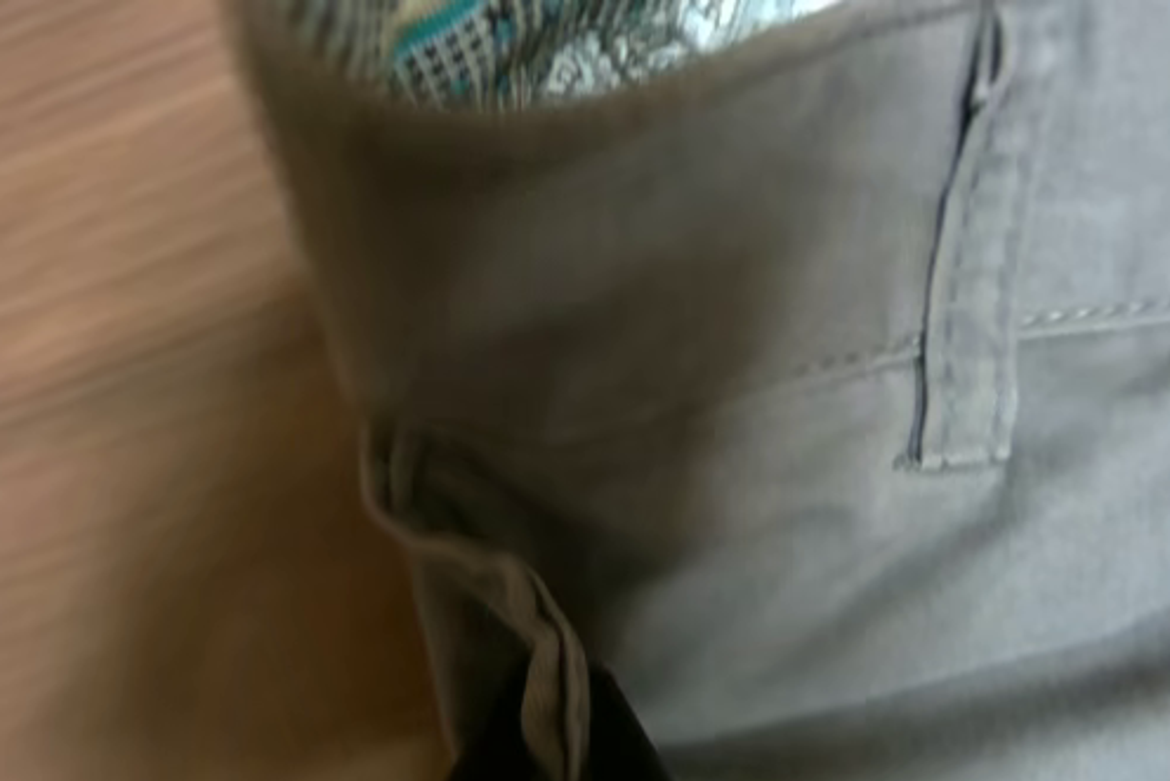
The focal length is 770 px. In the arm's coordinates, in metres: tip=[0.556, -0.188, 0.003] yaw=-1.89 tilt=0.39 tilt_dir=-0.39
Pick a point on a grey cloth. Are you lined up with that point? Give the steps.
Grey cloth: at (824, 326)
Where the gripper would land: (558, 689)
Gap right in the picture ≈ 0.032 m
Gap up in the picture ≈ 0.045 m
Picture right, in the arm's axes = (cos(yaw), sin(yaw)) = (cos(-1.89), sin(-1.89)) = (-0.314, -0.949)
Picture up, in the arm's axes = (-sin(yaw), cos(yaw)) = (0.949, -0.314)
Move = gap right * picture right + gap up * picture up = 0.032 * (-0.314, -0.949) + 0.045 * (0.949, -0.314) = (0.033, -0.044) m
Target = tip + move = (0.556, -0.188) + (0.033, -0.044) = (0.589, -0.232) m
Length of the move = sqrt(0.033^2 + (-0.044)^2) = 0.055 m
Lined up (within 0.02 m)? 0.055 >= 0.02, so no
